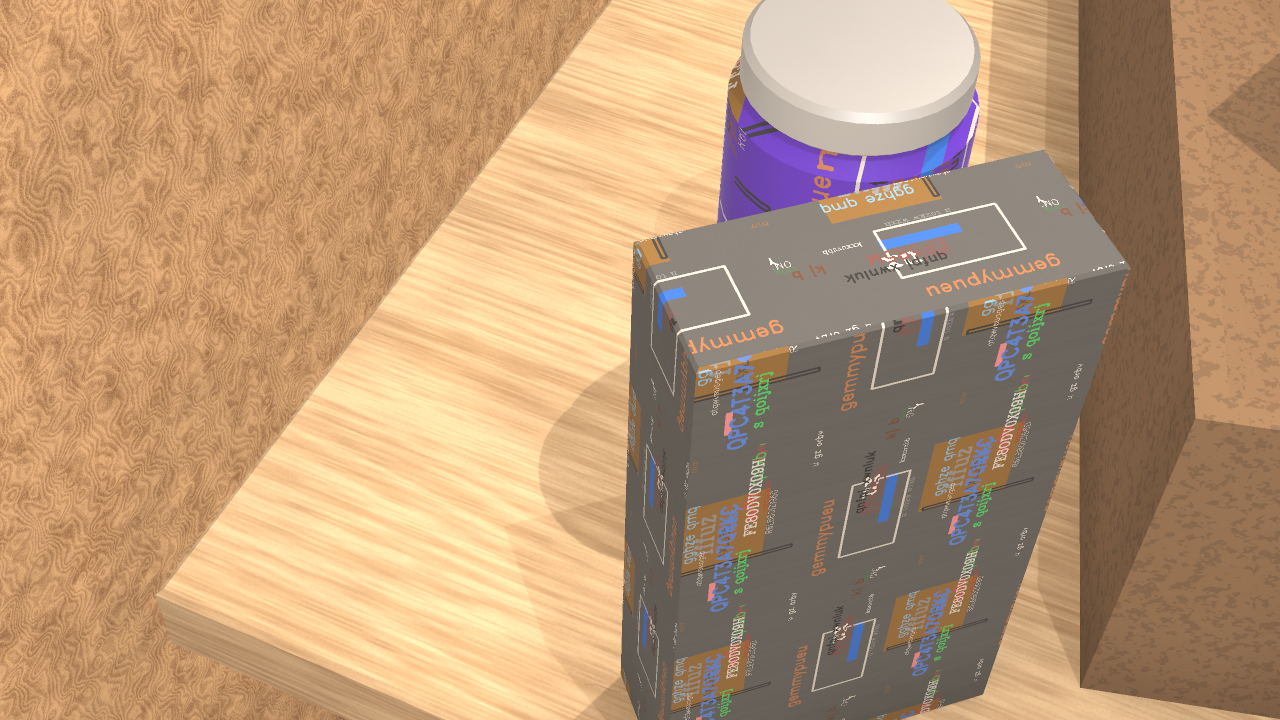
What is the depth value of the spot at <1069, 492>? Answer in a sentence. The distance between the lens and the spot at <1069, 492> is 52.3 cm.
What depth does the camera see the box at <852, 440> at? Answer in a sentence. The camera is separated from the box at <852, 440> by 35.9 cm.
Estimate the distance between the camera and the spot at <794, 617>. Answer in a sentence. Relative to the camera, the spot at <794, 617> sits at a depth of 40.7 cm.
Order the spot at <1209, 468> and the spot at <136, 223> by distance to the camera: which is closest? Answer in a sentence. Checking the spot at <1209, 468> against the spot at <136, 223>, the one with less depth is the spot at <1209, 468>.
Would the spot at <502, 483> be farther from the viewpoint than the spot at <17, 676>? True or false? false
